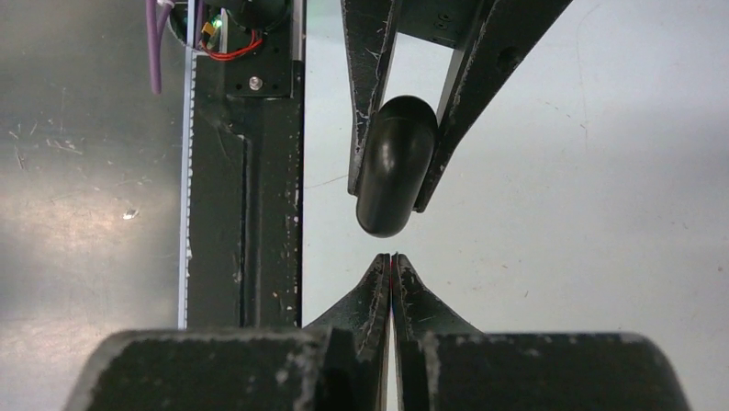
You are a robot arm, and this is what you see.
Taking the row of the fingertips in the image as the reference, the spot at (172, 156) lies above it.
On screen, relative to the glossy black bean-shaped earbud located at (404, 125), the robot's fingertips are lower.
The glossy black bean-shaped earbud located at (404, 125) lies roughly 5.1 centimeters from the fingertips.
